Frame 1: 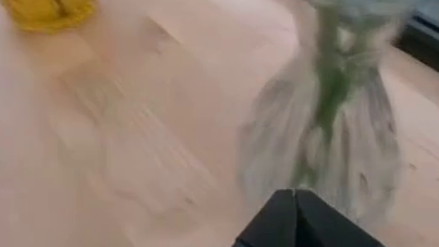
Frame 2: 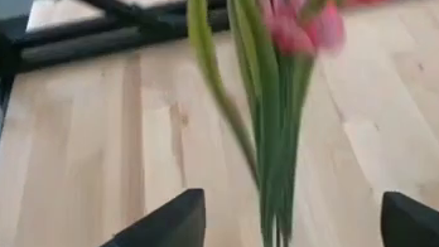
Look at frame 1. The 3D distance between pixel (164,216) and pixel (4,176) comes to 3.2 inches.
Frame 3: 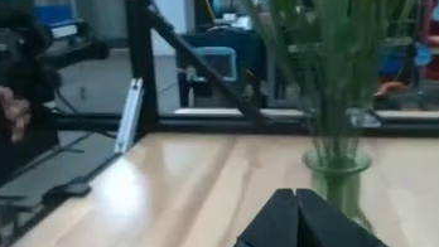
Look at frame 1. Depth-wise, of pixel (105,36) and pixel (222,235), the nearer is pixel (222,235).
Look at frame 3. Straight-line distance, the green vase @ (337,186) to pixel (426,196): 11.3 inches.
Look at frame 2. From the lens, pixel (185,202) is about 3.7 inches away.
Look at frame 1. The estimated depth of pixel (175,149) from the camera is 8.3 inches.
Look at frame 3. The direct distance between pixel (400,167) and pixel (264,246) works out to 23.1 inches.
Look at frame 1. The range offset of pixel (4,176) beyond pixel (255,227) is 4.8 inches.
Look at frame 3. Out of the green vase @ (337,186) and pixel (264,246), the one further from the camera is the green vase @ (337,186).
